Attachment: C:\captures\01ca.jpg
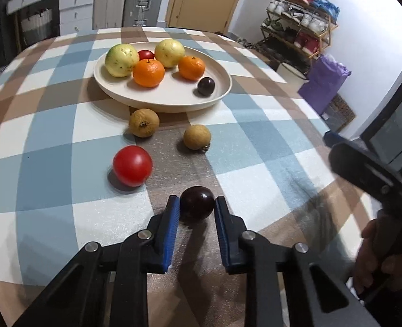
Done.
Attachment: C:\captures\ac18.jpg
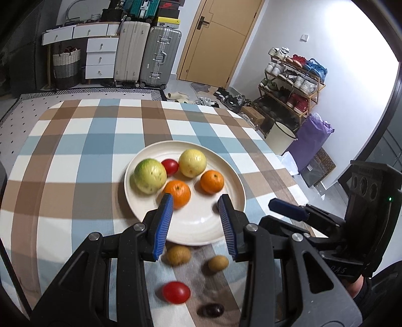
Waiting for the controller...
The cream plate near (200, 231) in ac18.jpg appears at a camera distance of 20.7 cm.
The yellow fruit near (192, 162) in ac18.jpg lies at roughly 24.5 cm from the camera.
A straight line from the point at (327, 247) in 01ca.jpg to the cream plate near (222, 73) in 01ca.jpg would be 29.0 cm long.
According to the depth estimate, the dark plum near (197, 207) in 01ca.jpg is 12.1 cm from the camera.
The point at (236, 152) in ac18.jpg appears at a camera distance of 39.0 cm.
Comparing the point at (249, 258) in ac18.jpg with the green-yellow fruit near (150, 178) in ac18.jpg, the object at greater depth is the green-yellow fruit near (150, 178) in ac18.jpg.
